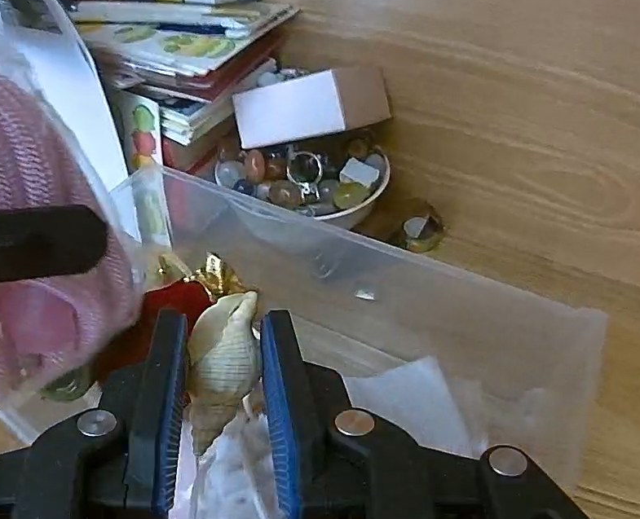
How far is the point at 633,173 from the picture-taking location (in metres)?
0.269

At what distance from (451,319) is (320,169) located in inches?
4.63

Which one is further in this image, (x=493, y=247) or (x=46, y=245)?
(x=493, y=247)

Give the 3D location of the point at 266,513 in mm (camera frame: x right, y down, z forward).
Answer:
(-11, 69, 123)

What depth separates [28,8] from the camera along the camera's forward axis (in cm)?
22.3

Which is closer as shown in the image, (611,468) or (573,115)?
(611,468)

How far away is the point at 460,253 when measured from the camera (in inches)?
13.43

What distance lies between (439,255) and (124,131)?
0.222 meters

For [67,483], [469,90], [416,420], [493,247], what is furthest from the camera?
[493,247]

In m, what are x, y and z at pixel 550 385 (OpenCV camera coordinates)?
(0.117, 0.064, 0.227)

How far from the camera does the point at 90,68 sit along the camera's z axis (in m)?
0.236

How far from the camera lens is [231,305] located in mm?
131

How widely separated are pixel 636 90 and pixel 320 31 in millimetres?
206

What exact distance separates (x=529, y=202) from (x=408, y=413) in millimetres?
210

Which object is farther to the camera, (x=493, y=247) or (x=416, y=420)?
(x=493, y=247)

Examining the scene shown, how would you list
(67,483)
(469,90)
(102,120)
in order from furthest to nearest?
(469,90) → (102,120) → (67,483)

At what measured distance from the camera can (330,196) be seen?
0.951ft

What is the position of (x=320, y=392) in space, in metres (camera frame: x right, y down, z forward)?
(0.001, 0.026, 0.097)

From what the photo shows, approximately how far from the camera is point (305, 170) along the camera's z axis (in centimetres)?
29.0

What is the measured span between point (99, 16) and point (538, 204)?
31.6cm

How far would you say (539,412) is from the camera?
228 mm

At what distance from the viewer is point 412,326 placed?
250 mm

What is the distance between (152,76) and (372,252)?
5.91 inches
